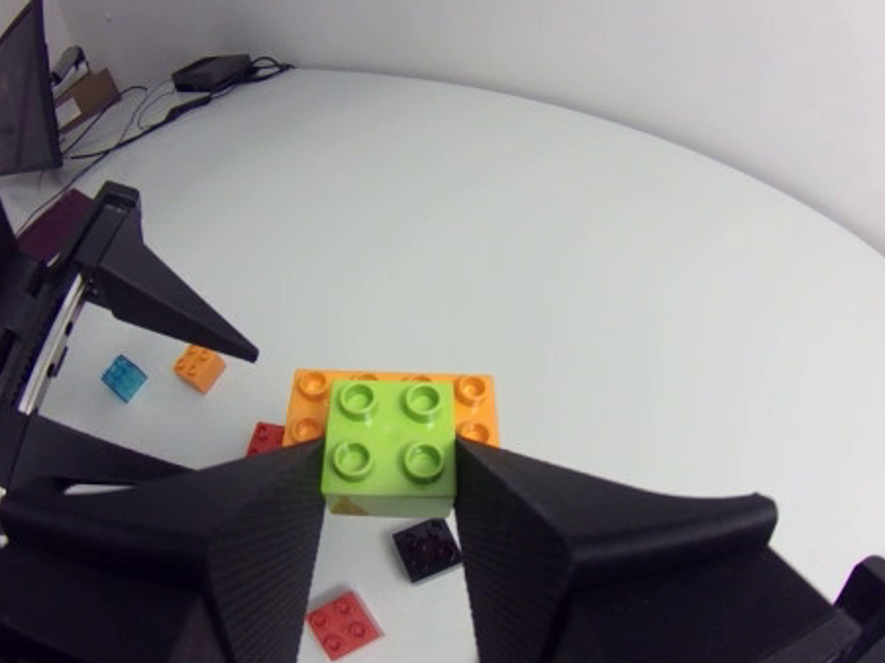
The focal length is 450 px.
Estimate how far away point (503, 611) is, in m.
0.06
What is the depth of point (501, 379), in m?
0.31
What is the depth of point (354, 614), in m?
0.21
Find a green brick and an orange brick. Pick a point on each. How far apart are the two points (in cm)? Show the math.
Green brick: at (387, 473), depth ≈ 10.3 cm
Orange brick: at (471, 385), depth ≈ 13.0 cm
Offset in the image plane ≈ 3.0 cm
Depth offset = 13.0 - 10.3 = 2.7 cm
Total distance = √(offset in the image plane² + depth offset²) = √(3.0² + 2.7²) = 4.0 cm
